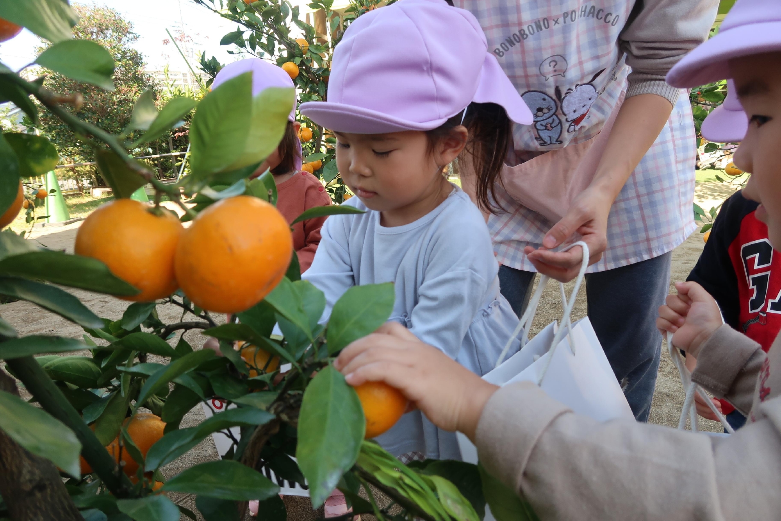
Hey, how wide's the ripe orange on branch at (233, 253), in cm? ~7.5 centimeters
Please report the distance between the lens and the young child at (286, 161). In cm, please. ~146.0 centimeters
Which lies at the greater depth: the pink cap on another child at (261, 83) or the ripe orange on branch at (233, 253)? The pink cap on another child
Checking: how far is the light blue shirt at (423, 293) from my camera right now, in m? ~0.850 meters
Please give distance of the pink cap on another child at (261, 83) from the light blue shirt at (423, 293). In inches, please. ~18.5 inches
